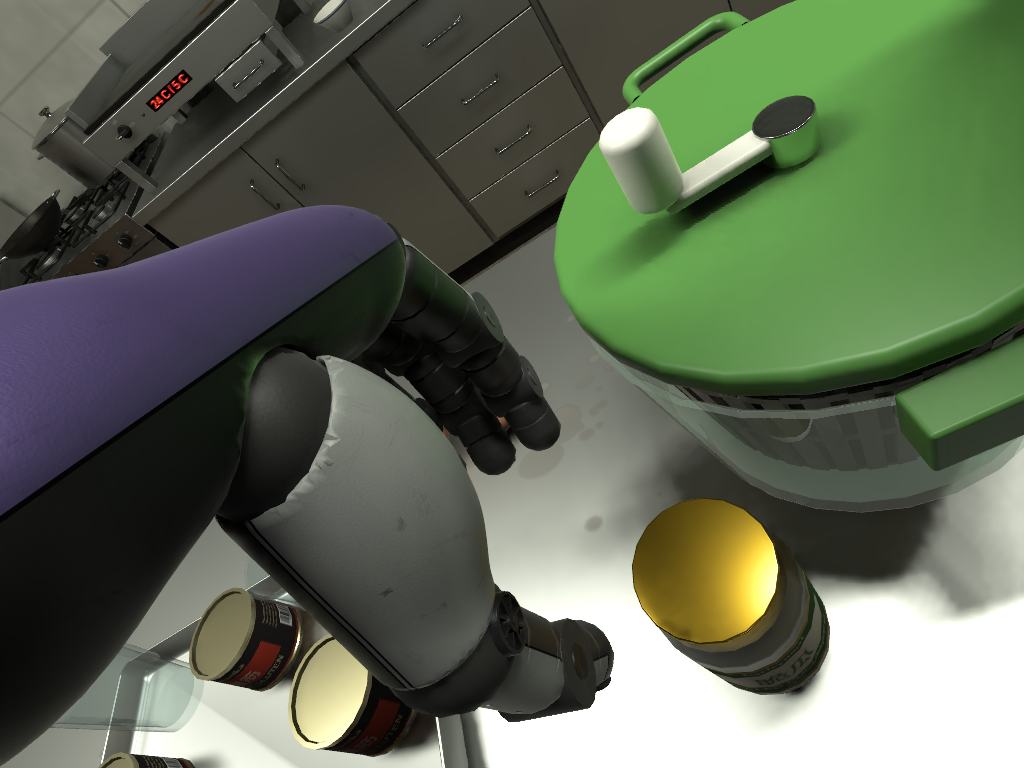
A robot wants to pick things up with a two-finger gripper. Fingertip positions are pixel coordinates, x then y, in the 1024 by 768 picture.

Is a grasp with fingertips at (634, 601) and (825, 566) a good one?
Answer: Yes

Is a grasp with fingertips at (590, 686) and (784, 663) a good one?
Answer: No

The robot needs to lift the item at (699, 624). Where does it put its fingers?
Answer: [[655, 656], [793, 523]]

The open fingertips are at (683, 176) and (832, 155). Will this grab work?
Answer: No

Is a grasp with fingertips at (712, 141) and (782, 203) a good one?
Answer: Yes

